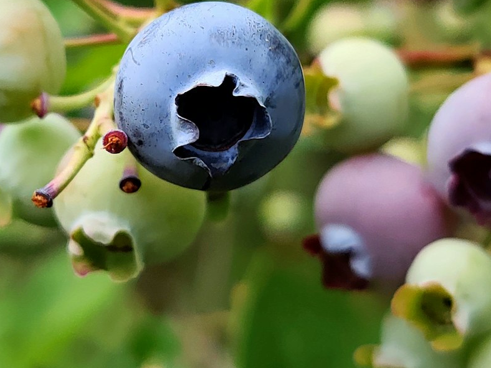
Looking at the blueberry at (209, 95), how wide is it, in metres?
Just about 0.014 m.
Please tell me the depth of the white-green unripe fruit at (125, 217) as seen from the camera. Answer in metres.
Looks like 0.106 m.
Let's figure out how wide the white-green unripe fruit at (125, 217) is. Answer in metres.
That'd be about 0.012 m.
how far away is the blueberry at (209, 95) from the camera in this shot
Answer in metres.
Around 0.094 m.
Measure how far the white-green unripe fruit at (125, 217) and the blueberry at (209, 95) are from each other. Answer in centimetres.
Somewhere around 1.7 cm.
